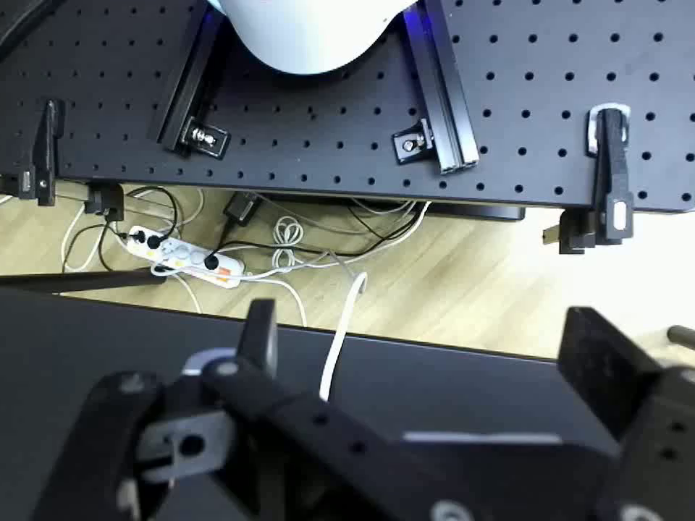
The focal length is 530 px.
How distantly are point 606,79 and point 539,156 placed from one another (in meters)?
0.073

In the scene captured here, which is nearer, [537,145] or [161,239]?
[537,145]

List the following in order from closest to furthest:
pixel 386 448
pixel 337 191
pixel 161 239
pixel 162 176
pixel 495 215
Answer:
1. pixel 386 448
2. pixel 337 191
3. pixel 162 176
4. pixel 495 215
5. pixel 161 239

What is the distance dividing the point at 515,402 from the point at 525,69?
0.977 feet

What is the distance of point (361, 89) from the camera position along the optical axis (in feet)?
1.496

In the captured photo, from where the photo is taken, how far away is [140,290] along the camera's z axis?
1451 millimetres

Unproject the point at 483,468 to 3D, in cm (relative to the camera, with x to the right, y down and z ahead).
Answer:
(2.3, 3.5, 9.1)

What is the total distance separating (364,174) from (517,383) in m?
0.245

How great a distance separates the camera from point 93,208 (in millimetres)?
580

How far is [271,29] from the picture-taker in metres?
0.376

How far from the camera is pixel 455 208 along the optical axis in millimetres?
1247

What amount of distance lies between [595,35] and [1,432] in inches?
29.48

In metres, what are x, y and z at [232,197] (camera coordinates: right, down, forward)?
(-0.295, -0.160, 1.341)

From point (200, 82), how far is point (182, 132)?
47 millimetres

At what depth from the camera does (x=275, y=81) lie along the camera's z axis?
18.57 inches

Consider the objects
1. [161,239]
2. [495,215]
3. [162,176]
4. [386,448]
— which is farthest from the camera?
[161,239]

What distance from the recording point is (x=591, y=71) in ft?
1.368

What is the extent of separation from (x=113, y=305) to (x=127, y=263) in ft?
3.026

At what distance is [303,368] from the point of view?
1.797 feet

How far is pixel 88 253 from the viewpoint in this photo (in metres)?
1.490

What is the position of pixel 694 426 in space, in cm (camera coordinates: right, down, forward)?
(6.0, 2.9, 9.5)

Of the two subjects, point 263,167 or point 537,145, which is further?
point 263,167

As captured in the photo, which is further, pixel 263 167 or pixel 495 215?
pixel 495 215
